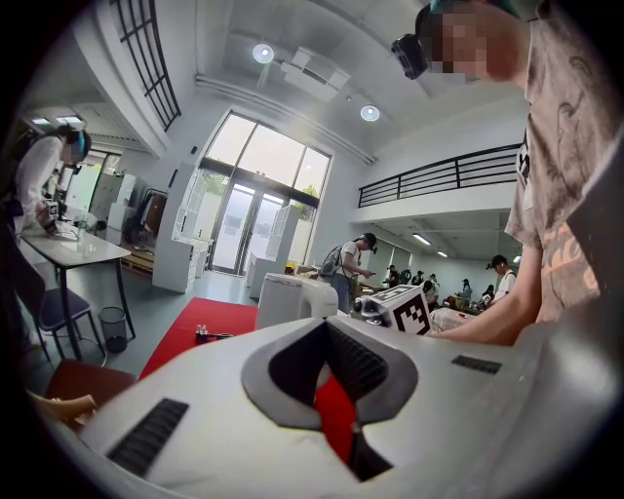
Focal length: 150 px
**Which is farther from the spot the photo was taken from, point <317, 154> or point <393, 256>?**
Point <393, 256>.

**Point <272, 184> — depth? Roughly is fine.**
3.6m.

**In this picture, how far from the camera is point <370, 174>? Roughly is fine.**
4.4m.

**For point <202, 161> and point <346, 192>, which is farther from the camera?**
Point <346, 192>.

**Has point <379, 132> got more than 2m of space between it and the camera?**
Yep.

